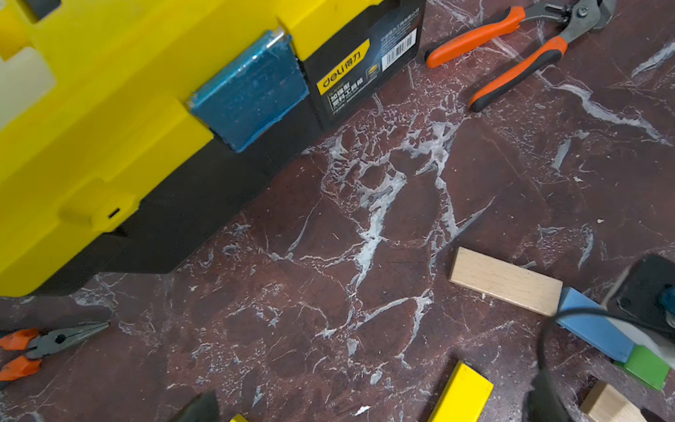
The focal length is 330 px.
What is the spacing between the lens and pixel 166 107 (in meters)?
0.185

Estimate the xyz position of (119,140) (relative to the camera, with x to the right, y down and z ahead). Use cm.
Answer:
(-11.1, -3.4, 18.3)

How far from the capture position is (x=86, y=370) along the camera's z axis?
1.081 feet

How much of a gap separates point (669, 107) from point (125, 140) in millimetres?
447

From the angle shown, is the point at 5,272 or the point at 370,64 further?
the point at 370,64

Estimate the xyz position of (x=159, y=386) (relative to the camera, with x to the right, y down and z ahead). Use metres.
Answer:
(-0.159, 0.149, 0.315)

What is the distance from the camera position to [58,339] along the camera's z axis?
0.326m

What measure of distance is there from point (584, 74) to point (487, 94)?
0.109 metres

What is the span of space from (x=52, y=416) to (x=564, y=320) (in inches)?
18.17

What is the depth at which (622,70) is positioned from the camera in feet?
1.006

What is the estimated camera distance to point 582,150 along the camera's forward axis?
0.973 feet

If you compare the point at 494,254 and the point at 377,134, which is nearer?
the point at 494,254

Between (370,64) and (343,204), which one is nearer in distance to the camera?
(370,64)

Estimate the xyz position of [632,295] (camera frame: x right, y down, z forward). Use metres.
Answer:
(0.150, 0.040, 0.154)

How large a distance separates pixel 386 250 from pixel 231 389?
0.181 meters

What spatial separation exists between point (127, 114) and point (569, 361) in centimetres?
35.4

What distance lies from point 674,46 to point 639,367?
295 mm

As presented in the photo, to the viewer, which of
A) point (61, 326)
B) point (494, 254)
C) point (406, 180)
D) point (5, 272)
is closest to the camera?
point (5, 272)

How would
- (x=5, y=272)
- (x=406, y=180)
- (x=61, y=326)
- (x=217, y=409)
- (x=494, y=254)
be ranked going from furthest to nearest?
(x=61, y=326) > (x=406, y=180) > (x=494, y=254) > (x=5, y=272) > (x=217, y=409)

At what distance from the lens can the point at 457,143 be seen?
0.318m

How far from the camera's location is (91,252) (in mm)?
213

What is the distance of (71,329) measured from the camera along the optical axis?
0.322 m

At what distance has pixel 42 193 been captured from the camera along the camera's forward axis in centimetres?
17.9
